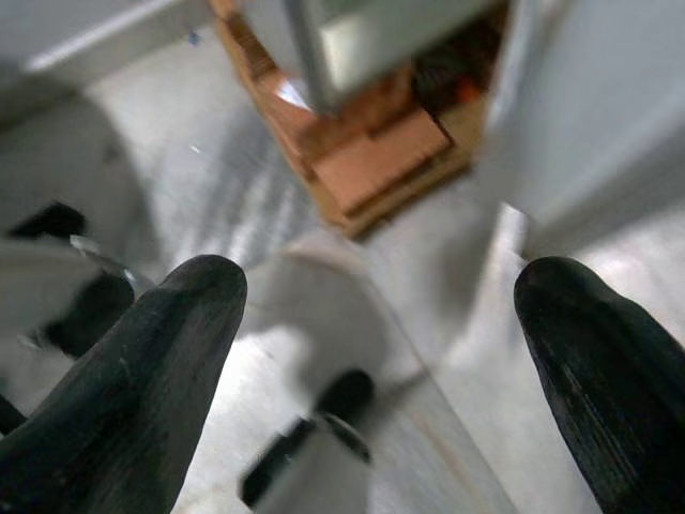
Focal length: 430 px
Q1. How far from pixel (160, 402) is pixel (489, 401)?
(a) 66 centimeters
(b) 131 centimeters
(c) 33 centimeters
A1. a

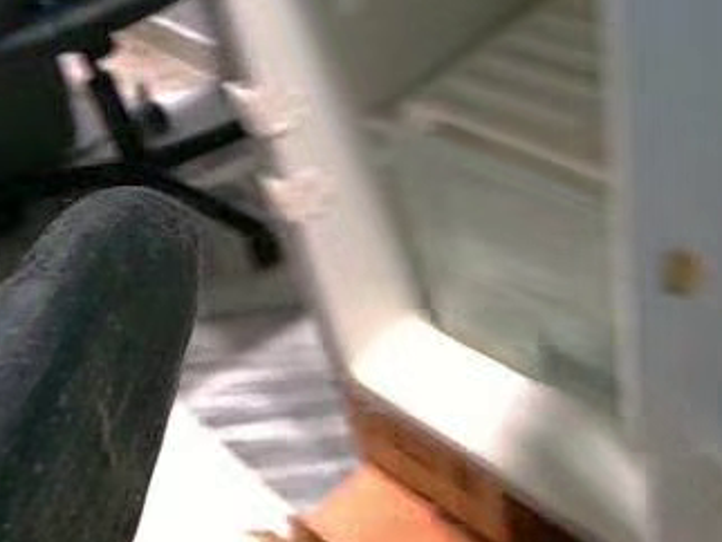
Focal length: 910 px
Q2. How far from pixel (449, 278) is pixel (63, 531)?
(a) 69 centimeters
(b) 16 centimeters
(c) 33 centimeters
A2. a

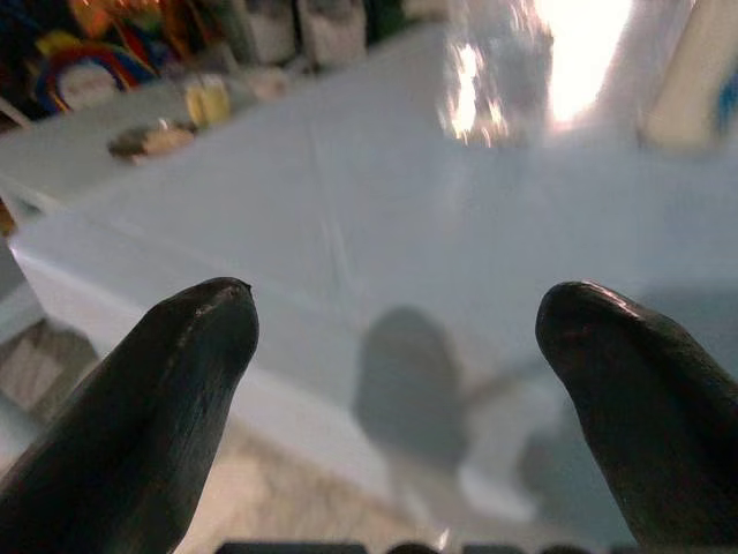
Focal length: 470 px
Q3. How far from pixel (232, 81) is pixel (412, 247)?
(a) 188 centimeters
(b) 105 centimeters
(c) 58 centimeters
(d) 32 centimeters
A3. b

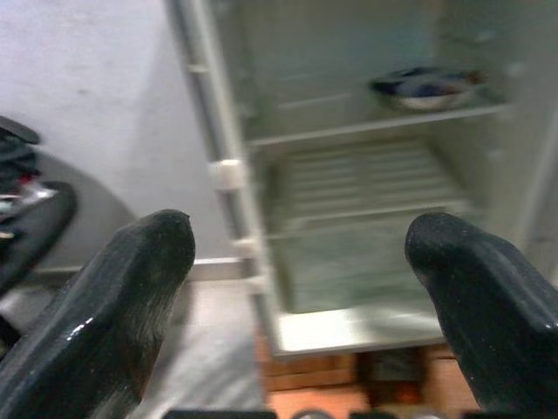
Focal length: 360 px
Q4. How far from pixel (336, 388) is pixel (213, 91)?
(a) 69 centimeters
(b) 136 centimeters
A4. a

